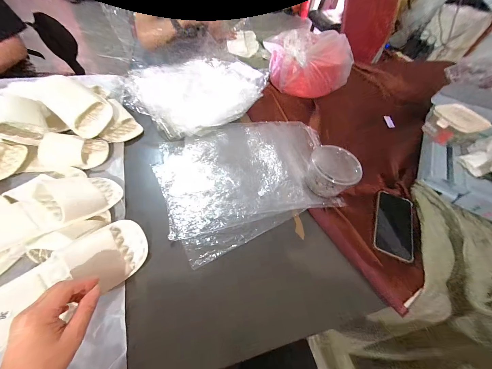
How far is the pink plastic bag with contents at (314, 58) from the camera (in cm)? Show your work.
Opposite edges: (269, 62), (353, 62)
Physical size ~ 32.3 cm
Size in the image = 353 - 269 = 84 px
Focal length ~ 210 px
Depth = focal length * physical size / size in the image = 210 * 32.3 / 84 = 80.7 cm
